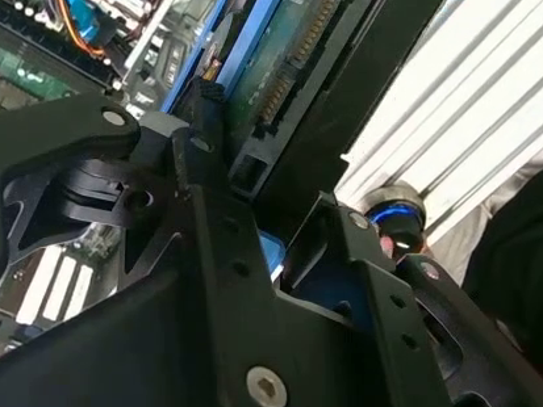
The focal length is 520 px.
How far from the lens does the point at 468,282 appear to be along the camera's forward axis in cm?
91.6

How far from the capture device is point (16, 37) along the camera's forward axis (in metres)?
0.397

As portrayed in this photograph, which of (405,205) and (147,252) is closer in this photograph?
(147,252)

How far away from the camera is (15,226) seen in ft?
0.295

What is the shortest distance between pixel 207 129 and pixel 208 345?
7.2 centimetres

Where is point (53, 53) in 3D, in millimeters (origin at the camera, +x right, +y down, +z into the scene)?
(-179, -123, 404)

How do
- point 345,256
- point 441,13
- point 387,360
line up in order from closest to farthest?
point 387,360 → point 345,256 → point 441,13

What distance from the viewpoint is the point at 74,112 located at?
100mm

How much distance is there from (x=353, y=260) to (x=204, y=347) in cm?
5.0

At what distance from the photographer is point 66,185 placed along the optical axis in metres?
0.101

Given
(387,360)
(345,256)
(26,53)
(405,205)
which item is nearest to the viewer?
(387,360)

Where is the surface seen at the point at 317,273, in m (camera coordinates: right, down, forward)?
(0.010, 0.015, 0.120)

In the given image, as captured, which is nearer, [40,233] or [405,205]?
[40,233]

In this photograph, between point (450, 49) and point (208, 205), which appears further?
point (450, 49)

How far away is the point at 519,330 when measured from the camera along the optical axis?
0.881 metres

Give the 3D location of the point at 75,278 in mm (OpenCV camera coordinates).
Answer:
(-203, 79, 531)

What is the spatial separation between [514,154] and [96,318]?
21.42 inches

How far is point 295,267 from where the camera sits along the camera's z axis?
12.8 cm

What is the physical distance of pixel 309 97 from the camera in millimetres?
115

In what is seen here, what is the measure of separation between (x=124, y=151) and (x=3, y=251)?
0.145ft

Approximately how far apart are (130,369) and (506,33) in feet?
1.598

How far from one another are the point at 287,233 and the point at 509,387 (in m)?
0.055

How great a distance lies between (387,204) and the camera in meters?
0.541
